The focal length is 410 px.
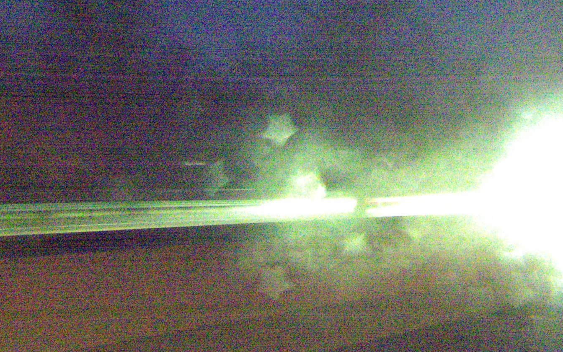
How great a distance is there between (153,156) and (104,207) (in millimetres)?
9408

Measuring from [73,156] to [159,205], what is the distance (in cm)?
916

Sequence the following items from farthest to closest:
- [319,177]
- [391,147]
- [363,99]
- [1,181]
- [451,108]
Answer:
[451,108] → [391,147] → [319,177] → [363,99] → [1,181]

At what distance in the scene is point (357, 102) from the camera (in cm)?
3168

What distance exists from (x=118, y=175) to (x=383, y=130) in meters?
23.3

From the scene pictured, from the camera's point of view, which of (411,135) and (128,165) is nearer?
(128,165)

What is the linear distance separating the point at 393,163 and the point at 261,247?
37.4 metres

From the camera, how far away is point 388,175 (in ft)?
128

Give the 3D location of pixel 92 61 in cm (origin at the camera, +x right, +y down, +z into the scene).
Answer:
(-1351, -791, 3104)

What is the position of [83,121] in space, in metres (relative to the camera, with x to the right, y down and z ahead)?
(-12.55, -3.37, 27.64)

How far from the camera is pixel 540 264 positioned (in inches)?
198

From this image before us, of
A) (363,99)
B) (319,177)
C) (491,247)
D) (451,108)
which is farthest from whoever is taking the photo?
(451,108)

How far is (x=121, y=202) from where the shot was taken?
20.2 metres

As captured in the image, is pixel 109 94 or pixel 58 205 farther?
pixel 109 94

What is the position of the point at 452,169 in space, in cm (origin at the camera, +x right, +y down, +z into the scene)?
(2143, -81, 4989)

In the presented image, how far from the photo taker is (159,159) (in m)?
29.2

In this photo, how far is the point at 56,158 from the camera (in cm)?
2617

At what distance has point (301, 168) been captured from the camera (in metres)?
35.6

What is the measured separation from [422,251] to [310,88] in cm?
2888

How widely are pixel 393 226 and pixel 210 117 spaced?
35.3 metres

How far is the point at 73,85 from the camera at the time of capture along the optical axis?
2713 centimetres

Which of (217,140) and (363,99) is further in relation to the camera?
(217,140)

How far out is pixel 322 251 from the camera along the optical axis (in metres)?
3.70
